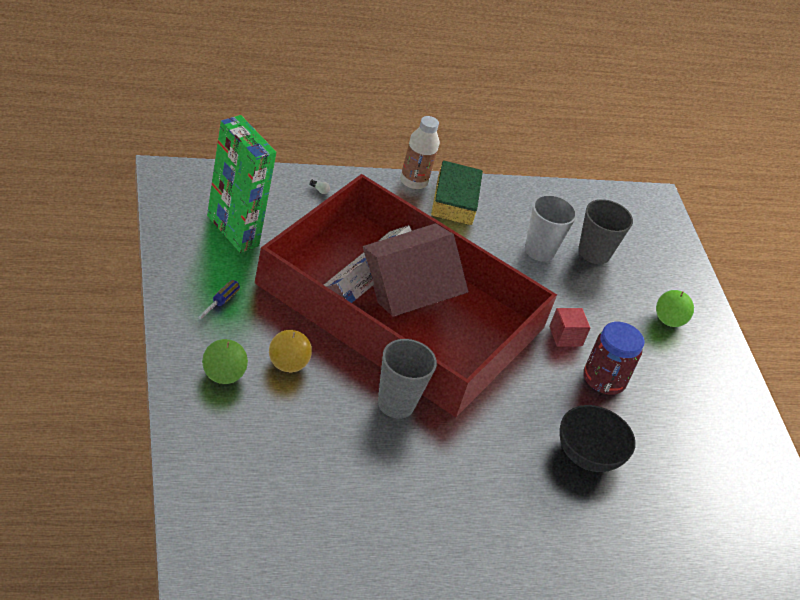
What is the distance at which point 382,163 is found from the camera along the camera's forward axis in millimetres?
3433

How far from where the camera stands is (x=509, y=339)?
206.5cm

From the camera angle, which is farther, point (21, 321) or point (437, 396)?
point (21, 321)

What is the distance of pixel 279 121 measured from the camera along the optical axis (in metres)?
3.468

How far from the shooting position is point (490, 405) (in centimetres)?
206.6

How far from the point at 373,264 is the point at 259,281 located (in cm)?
18.1

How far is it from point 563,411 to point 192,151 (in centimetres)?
152.3

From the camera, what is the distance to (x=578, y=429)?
6.731 feet

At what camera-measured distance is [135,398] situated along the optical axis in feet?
9.006

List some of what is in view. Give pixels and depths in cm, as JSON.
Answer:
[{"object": "jar", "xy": [614, 358], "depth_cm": 207.6}]

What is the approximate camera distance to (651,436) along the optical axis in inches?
82.22

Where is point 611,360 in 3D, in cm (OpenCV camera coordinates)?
(31.4, 9.0, 207.8)

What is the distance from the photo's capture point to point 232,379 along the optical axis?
1.964 meters

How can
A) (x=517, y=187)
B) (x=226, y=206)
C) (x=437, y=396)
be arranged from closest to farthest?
(x=437, y=396)
(x=226, y=206)
(x=517, y=187)

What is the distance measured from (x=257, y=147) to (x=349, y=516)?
573mm

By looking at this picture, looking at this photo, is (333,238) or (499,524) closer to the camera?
(499,524)

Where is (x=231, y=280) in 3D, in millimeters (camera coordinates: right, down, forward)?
(-255, -29, 2118)

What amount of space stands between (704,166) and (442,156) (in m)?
0.728
